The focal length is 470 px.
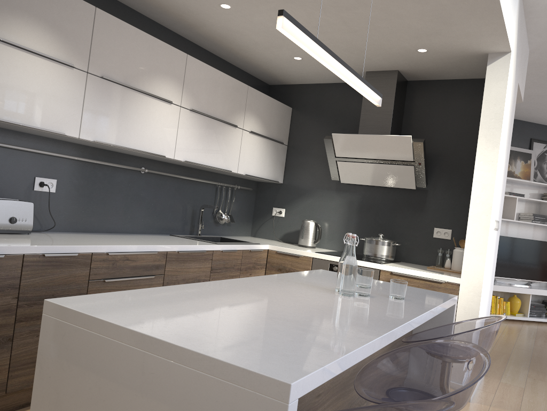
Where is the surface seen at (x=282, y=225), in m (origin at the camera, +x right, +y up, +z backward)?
(0.10, -0.21, -4.92)

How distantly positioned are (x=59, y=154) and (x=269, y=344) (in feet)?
7.87

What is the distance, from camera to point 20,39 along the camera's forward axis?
248 centimetres

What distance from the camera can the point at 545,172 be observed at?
7.36 meters

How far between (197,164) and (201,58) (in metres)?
1.04

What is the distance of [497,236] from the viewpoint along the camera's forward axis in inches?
153

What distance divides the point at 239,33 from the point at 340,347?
3026 mm

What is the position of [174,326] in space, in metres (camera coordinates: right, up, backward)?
(-0.26, -0.31, -1.23)

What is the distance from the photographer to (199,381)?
1035 millimetres

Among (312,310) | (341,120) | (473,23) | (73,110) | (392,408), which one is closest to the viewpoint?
(392,408)

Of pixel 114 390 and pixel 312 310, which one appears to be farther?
pixel 312 310

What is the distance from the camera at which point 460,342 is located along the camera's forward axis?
177 cm

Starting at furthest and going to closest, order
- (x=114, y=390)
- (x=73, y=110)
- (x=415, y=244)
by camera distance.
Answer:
1. (x=415, y=244)
2. (x=73, y=110)
3. (x=114, y=390)

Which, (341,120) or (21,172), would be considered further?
(341,120)

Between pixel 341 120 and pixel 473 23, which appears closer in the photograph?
pixel 473 23

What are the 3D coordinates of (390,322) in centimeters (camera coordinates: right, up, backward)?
(40, -40, -161)

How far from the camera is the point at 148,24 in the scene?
142 inches

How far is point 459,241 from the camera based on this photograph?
4.00 m

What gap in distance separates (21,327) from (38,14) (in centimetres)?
164

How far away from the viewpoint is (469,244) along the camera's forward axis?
3427 millimetres

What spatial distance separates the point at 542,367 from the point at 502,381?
92 centimetres

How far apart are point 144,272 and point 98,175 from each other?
2.74 ft

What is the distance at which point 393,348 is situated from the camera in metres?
2.28
